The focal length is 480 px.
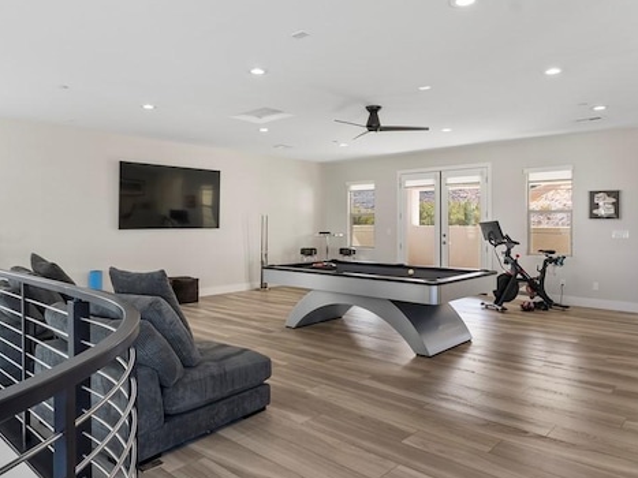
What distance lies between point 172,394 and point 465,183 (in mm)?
7339

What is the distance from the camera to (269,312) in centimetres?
715

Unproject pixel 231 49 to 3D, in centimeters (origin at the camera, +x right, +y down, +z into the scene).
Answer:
(-71, -154, 381)

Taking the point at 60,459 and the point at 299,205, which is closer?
the point at 60,459

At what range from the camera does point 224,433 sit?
311 centimetres

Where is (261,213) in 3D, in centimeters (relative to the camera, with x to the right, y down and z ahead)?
(-117, -53, 975)

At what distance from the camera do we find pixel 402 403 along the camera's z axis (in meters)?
3.56

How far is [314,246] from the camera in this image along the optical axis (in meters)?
11.0

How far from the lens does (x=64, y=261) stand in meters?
6.88

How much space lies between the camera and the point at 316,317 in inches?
243

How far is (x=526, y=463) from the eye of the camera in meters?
2.69

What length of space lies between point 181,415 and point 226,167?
21.9 feet

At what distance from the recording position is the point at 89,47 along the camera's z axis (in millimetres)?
3766

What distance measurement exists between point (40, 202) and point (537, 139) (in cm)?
773

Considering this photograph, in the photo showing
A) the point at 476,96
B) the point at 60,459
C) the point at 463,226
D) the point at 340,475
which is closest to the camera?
the point at 60,459

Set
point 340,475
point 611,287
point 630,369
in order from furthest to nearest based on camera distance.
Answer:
point 611,287
point 630,369
point 340,475

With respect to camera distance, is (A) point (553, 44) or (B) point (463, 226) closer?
(A) point (553, 44)

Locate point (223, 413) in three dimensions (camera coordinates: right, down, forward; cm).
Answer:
(-62, 113, 314)

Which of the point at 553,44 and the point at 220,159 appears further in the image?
the point at 220,159

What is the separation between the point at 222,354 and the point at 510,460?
76.9 inches

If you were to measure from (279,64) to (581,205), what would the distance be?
5769 mm

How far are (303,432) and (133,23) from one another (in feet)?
9.92

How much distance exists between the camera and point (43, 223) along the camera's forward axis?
262 inches
